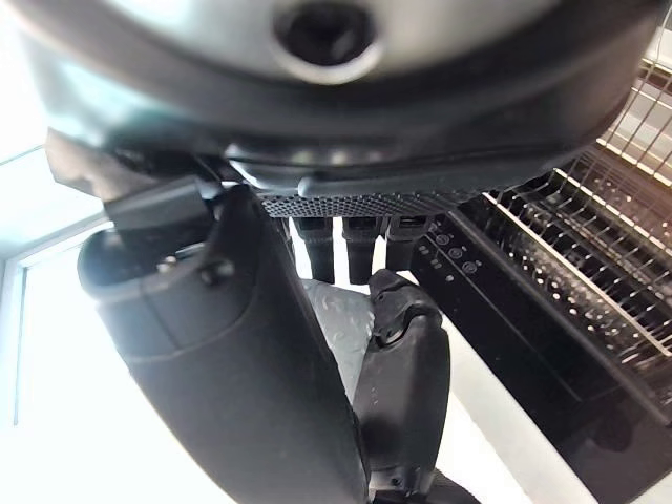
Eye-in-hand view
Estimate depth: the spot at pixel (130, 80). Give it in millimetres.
approx. 40 mm

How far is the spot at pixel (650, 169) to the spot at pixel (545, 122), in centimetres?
approx. 47.3 cm

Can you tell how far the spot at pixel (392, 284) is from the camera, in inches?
approx. 5.3 in

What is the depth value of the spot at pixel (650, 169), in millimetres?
approx. 367 mm

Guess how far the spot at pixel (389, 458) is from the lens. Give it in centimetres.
approx. 10.2 cm

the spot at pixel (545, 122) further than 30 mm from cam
yes

